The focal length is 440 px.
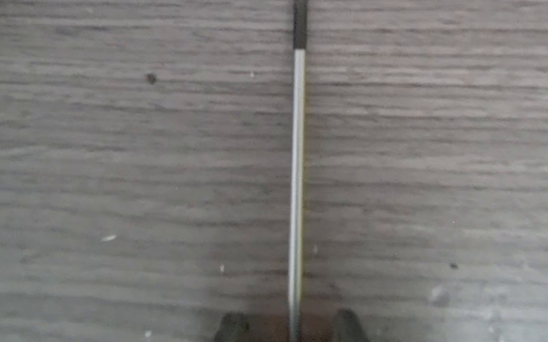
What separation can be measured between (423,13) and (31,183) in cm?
9.6

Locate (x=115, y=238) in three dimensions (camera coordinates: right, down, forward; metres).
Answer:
(-0.036, 0.013, 0.104)

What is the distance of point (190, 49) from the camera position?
0.319 feet

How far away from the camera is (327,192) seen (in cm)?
9.9

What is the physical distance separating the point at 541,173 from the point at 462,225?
2.0cm

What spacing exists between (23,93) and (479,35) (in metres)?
0.104

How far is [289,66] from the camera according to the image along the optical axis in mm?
96

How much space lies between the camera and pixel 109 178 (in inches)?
4.04

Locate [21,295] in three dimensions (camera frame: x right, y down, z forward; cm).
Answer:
(-5.8, 2.6, 10.8)

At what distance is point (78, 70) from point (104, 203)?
0.029 meters

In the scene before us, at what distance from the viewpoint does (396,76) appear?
0.094m

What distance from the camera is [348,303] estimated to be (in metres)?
0.102

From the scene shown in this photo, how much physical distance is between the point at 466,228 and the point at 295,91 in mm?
46

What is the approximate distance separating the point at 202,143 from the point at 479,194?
0.202ft

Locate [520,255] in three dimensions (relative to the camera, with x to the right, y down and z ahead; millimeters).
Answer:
(53, 16, 97)

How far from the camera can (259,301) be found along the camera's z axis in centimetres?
10.4

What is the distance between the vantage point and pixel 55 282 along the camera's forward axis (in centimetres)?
10.7

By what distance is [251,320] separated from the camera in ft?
0.342
